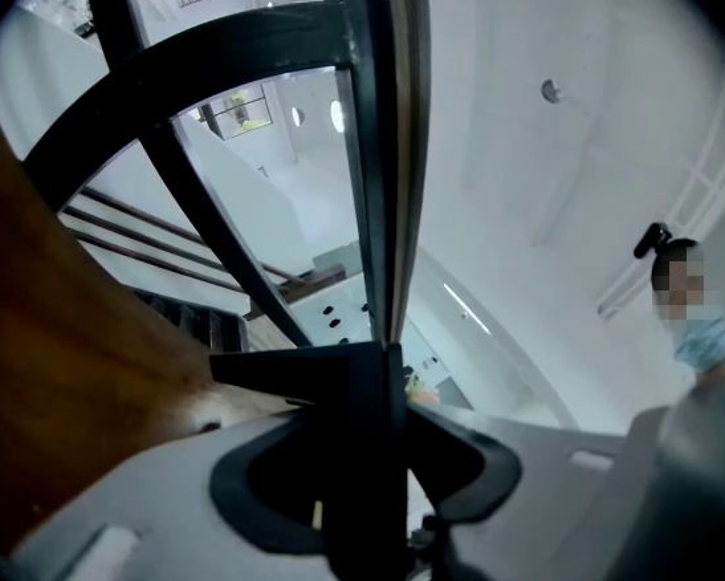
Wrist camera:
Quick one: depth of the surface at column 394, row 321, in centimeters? 52.2 cm
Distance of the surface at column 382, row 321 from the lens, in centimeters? 52.0 cm
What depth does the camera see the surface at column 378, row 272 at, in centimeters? 37.4 cm
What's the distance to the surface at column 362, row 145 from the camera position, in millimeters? 212 mm
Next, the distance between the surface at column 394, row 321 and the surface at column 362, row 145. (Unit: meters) 0.410 m
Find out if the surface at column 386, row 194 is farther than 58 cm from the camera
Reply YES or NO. NO
